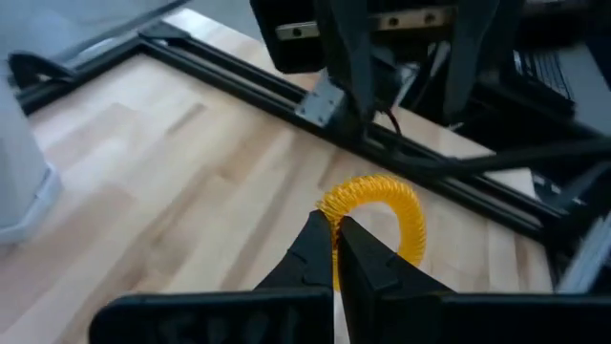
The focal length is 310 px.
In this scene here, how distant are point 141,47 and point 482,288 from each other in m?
0.65

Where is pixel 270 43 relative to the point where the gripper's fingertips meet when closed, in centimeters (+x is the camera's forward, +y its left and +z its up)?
(8.3, 3.3, 10.1)

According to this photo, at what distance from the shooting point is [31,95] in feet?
1.34

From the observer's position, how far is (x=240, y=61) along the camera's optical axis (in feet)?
1.85

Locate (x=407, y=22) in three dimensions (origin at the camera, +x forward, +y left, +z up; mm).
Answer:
(175, -57, 86)

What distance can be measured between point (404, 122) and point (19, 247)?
57.2cm

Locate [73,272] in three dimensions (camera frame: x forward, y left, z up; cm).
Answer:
(30.4, 23.4, -9.8)

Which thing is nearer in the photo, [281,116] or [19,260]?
[19,260]

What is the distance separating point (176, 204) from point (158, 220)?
27 mm

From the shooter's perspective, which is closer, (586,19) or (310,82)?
(586,19)

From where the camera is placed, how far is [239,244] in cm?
36.8

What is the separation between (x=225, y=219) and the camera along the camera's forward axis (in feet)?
1.26

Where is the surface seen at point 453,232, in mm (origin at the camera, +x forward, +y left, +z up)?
(460, -219, -87)

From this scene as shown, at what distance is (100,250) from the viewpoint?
324 mm

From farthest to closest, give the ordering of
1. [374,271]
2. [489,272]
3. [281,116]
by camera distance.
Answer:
[281,116] → [489,272] → [374,271]

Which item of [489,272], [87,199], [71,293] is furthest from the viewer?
[489,272]

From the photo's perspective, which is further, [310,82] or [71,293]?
[310,82]

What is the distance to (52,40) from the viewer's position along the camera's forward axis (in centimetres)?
186.3

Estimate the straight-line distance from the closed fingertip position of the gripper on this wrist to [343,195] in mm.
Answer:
12

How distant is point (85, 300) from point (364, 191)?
1.031 feet

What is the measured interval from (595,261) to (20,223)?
0.67 m

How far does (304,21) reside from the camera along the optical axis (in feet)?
0.60

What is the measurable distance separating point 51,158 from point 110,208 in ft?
0.34

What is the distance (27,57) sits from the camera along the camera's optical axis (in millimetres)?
421

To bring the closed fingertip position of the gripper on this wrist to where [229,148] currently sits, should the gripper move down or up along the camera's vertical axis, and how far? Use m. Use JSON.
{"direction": "up", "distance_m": 0.057}

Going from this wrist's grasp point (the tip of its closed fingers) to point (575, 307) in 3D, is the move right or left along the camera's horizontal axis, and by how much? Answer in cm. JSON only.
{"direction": "right", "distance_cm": 2.2}

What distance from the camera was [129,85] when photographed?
482 millimetres
